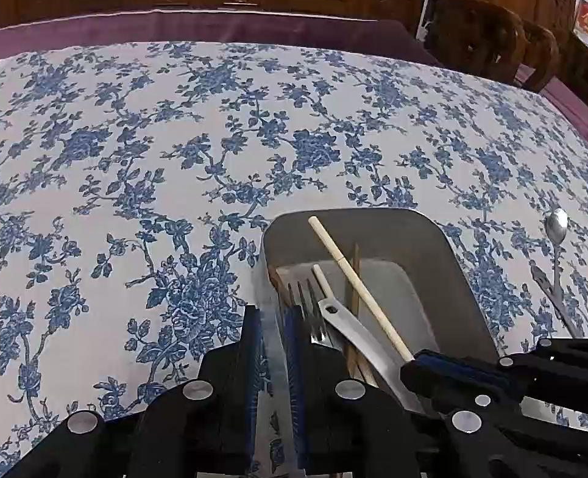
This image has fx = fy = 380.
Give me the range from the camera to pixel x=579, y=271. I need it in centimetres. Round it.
It's 32 centimetres away.
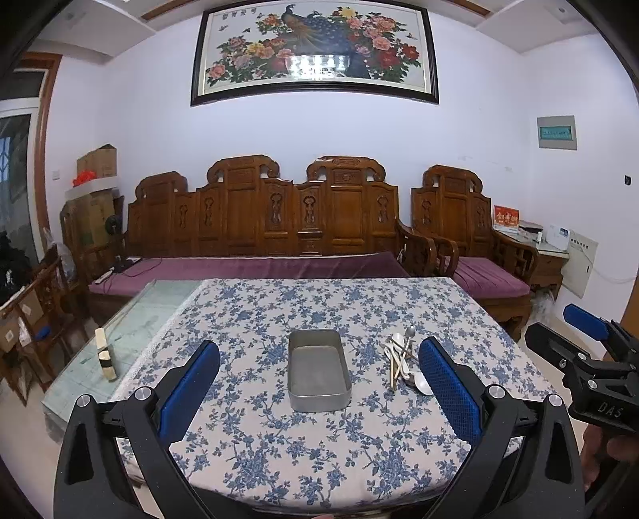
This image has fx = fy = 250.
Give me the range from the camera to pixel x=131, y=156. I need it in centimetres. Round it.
It's 144 centimetres away.
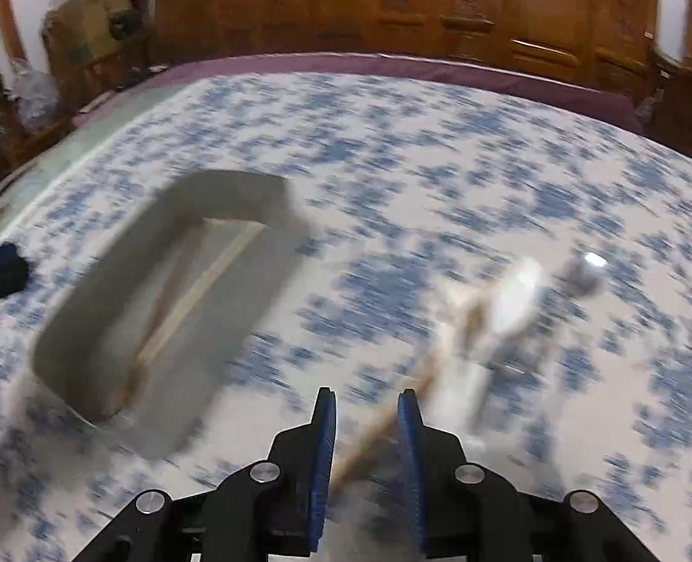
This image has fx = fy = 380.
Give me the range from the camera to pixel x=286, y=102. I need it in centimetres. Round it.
It's 52 centimetres away.
